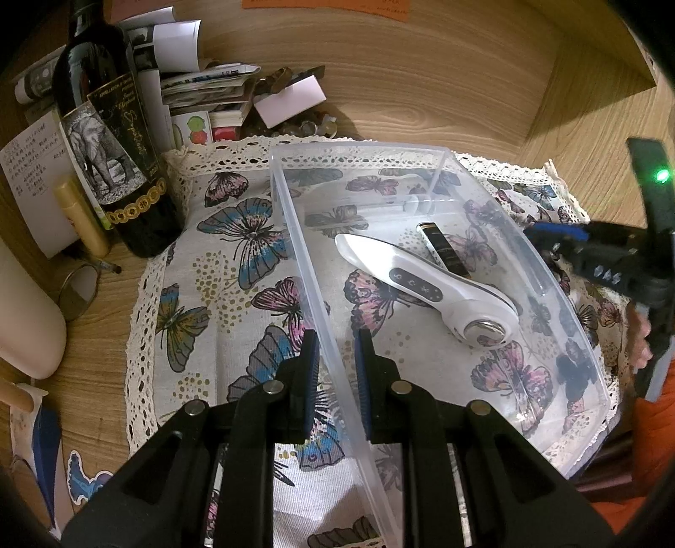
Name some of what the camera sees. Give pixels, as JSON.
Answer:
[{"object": "clear plastic bin", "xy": [295, 236]}, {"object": "lace-edged butterfly cloth", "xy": [236, 236]}, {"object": "cream tube", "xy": [82, 218]}, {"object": "dark wine bottle", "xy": [106, 139]}]

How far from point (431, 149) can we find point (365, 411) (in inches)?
8.22

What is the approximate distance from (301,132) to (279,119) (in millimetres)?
28

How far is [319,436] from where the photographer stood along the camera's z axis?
12.8cm

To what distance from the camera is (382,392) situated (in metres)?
0.077

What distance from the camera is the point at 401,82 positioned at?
28.3 cm

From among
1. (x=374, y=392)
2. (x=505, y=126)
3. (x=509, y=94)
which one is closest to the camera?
(x=374, y=392)

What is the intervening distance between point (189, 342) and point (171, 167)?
0.538ft

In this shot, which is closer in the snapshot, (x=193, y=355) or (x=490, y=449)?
(x=490, y=449)

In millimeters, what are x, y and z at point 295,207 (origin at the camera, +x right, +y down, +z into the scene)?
(-35, -56, 216)

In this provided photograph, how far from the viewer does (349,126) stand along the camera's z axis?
33.0 centimetres

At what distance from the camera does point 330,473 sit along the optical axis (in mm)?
115

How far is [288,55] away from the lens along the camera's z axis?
22.9 centimetres

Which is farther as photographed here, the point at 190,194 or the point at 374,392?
the point at 190,194

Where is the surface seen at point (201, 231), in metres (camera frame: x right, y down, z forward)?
(-0.121, -0.037, 0.207)

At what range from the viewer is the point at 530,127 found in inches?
13.64

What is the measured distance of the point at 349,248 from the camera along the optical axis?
0.612 ft

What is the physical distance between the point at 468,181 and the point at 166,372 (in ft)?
0.885
